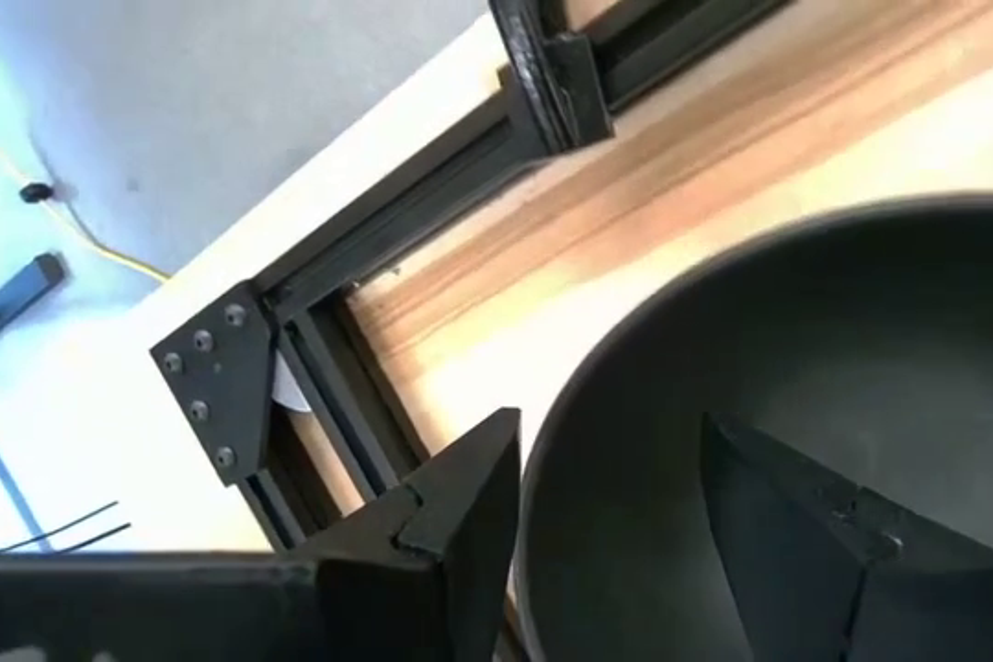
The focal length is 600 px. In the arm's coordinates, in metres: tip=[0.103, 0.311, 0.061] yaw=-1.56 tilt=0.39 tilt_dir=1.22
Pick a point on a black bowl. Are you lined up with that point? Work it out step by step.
Black bowl: pixel (916, 333)
Where the gripper would land: (655, 397)
Gap right in the picture ≈ 0.056 m
Gap up in the picture ≈ 0.011 m
Picture right, in the arm's axes = (cos(yaw), sin(yaw)) = (cos(-1.56), sin(-1.56)) = (0.011, -1.000)
Picture up, in the arm's axes = (-sin(yaw), cos(yaw)) = (1.000, 0.011)
Move = gap right × picture right + gap up × picture up = 0.056 × (0.011, -1.000) + 0.011 × (1.000, 0.011) = (0.012, -0.056) m
Target = tip + move = (0.103, 0.311) + (0.012, -0.056) = (0.115, 0.255) m
Length of the move = √(0.012² + (-0.056)²) = 0.057 m
Lined up (within 0.02 m)? 0.057 ≥ 0.02, so no
